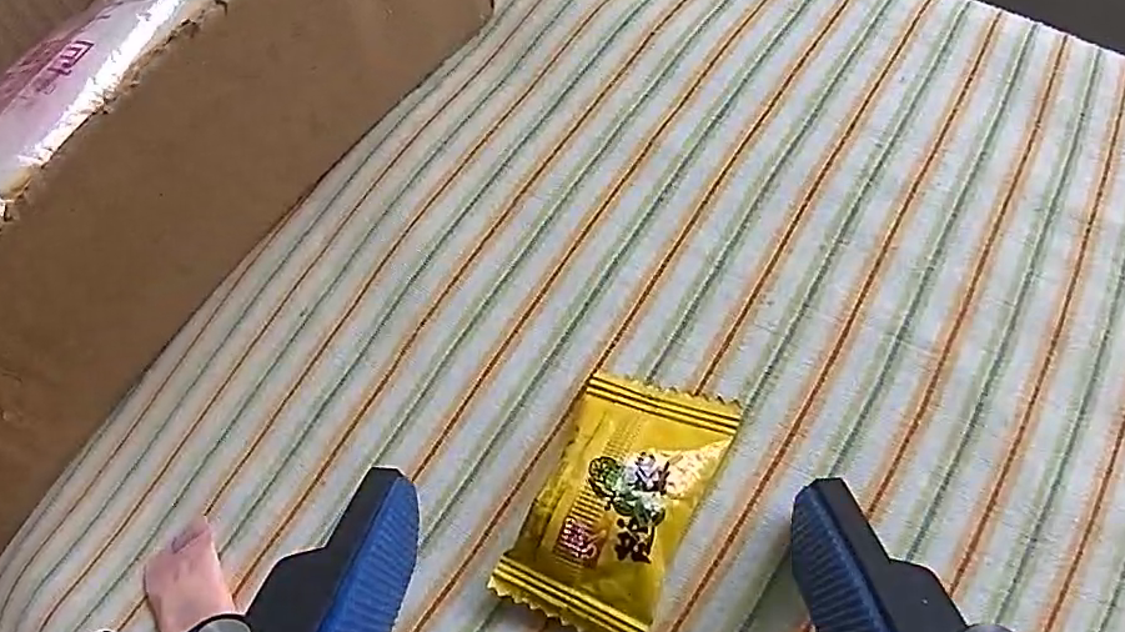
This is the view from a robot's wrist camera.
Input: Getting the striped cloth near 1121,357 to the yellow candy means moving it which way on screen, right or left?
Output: Left
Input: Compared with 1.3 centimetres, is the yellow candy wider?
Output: Yes
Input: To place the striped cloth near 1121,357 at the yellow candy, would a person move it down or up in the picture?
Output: Down
